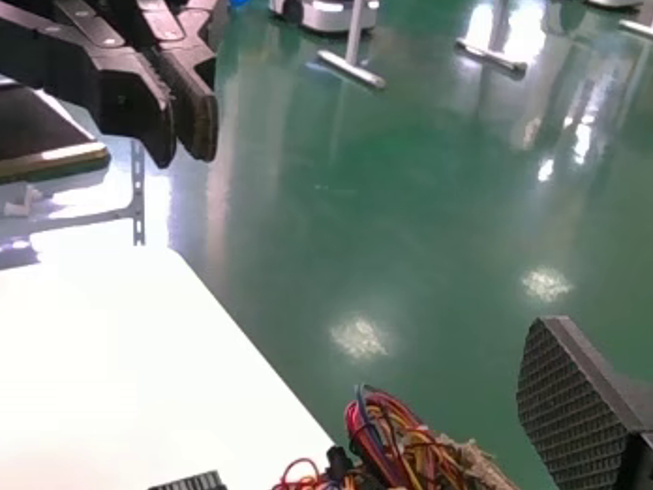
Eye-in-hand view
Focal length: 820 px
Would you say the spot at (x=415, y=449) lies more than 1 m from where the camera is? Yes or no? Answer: no
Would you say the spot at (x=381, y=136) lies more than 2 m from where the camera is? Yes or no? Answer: yes
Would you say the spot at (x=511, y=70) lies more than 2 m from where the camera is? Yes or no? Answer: yes
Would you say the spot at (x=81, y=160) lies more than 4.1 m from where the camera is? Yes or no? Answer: no
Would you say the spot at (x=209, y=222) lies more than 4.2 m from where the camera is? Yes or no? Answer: no
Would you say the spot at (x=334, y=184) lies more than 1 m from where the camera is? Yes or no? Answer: yes
